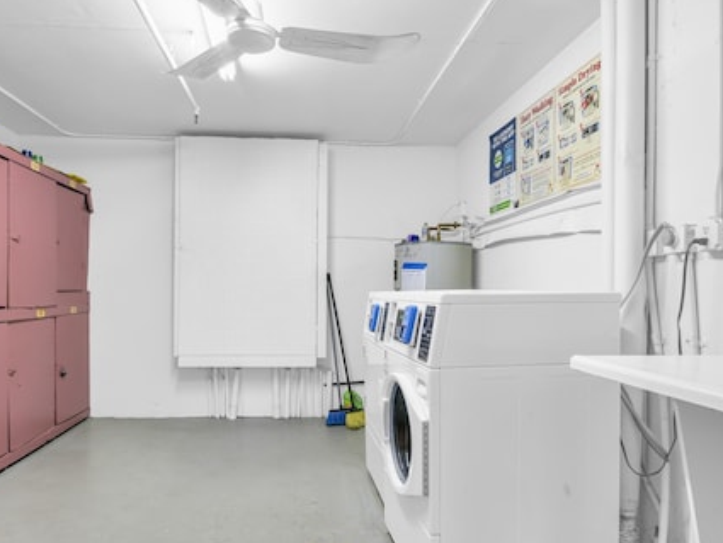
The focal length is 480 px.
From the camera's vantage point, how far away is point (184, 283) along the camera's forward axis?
12.2 ft

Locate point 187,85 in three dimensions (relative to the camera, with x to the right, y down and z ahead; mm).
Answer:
(-1083, -1146, 2963)

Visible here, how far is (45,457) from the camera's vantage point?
2931mm

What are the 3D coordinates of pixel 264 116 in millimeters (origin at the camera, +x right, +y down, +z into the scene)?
(-716, -1122, 3509)

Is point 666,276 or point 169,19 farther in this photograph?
point 169,19

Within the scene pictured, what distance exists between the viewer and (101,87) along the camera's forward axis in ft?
9.70

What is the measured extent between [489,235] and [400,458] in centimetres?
206

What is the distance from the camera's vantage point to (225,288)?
3754mm

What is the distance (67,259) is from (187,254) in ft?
2.86

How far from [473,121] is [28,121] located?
11.0ft

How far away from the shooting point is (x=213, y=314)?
12.2ft

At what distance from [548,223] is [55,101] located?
323 centimetres

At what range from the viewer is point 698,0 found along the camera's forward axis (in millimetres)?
1782

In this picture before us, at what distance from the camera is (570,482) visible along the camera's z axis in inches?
65.2

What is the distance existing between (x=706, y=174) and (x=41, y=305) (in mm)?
3664

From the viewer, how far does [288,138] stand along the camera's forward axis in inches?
155

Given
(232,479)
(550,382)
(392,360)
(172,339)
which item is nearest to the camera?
(550,382)

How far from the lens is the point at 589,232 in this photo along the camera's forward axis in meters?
2.41

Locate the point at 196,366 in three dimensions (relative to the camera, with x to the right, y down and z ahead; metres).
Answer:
(-1.33, 0.77, 3.78)

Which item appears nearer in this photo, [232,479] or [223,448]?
[232,479]

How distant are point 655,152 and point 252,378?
10.5 ft

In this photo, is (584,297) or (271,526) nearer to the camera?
(584,297)

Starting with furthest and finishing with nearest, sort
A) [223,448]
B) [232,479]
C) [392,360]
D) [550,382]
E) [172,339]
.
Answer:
1. [172,339]
2. [223,448]
3. [232,479]
4. [392,360]
5. [550,382]
